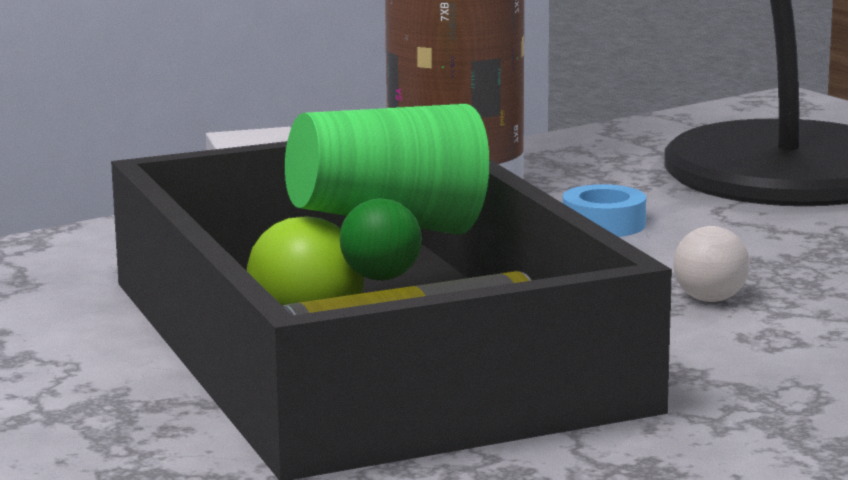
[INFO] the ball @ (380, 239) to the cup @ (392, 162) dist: 1.9 inches
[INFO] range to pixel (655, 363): 39.0 inches
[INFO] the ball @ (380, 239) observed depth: 41.0 inches
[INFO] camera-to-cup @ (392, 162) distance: 42.0 inches
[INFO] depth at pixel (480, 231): 45.8 inches
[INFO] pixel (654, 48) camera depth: 212.8 inches
